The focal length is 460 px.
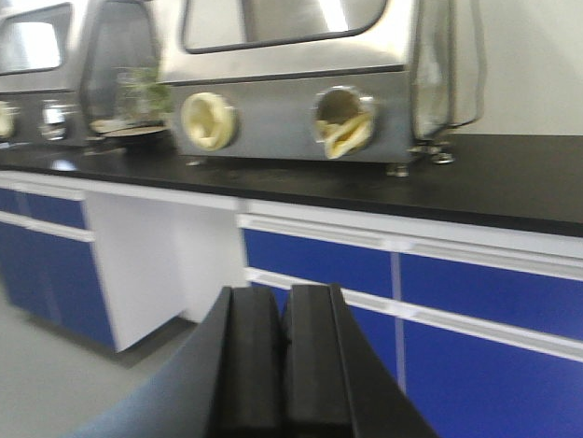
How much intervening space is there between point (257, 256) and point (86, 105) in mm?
959

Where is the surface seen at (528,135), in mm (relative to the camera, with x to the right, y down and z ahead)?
(656, -231, 1297)

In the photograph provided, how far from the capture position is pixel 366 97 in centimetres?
97.3

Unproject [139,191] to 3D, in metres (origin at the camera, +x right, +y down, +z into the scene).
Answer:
(-0.419, -0.075, 1.262)

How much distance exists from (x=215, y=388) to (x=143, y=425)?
14 mm

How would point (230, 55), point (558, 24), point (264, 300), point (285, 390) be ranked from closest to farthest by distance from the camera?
point (285, 390), point (264, 300), point (230, 55), point (558, 24)

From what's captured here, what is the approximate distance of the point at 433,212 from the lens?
2.657 feet

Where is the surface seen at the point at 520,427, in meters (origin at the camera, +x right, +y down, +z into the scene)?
(0.420, 0.383, 0.883)

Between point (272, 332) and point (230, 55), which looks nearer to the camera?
point (272, 332)

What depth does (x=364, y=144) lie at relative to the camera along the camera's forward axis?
101.0 cm

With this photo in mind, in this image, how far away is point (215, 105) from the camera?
116.6cm

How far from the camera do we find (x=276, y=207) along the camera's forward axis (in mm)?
1016

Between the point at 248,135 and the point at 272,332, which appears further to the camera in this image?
the point at 248,135

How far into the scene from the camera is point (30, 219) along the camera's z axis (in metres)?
1.708

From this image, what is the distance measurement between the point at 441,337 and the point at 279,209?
1.358ft

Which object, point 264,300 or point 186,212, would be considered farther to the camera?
point 186,212

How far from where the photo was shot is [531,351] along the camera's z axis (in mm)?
820

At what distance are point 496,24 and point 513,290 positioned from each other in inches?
34.19

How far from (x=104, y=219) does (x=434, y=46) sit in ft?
3.752

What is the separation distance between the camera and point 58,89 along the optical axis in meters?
1.603

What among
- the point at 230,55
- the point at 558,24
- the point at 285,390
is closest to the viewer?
the point at 285,390

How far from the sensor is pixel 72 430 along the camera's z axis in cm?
142.6

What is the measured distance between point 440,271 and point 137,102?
1.390 metres
